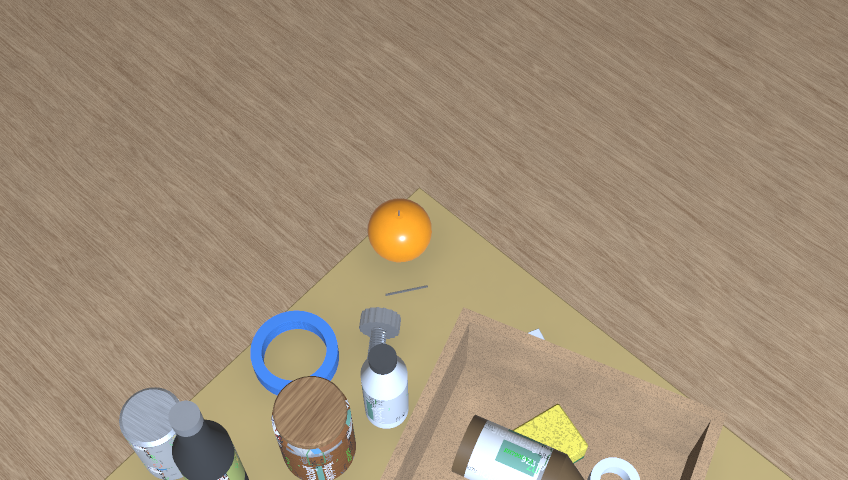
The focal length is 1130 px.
(1) which one is more distant the bottle at <202, 446> or the surface at <456, 295>
Use a full sentence.
Solution: Between the surface at <456, 295> and the bottle at <202, 446>, the one that lies farther from the camera is the surface at <456, 295>.
(2) Tell me how far into the scene the bolt at <379, 325> sits, measured from the camera. Use a full sentence.
Solution: The bolt at <379, 325> sits 1.32 m from the camera.
(3) Tell me if the surface at <570, 447> is beyond 0.5 m from the camera. Yes or no?
Solution: Yes
(4) Given 0.63 m, is the can at <151, 430> nearer the camera than that? Yes or no?
Solution: No
(5) For this image, determine the depth of the surface at <509, 330>. Use a full sentence.
Solution: The depth of the surface at <509, 330> is 1.23 m.
(6) Distance of the surface at <157, 306> from camera < 4 m? Yes or no?
Solution: Yes
(7) Tell me if the surface at <409, 235> is farther away than the surface at <487, 45>. Yes or no?
Solution: No
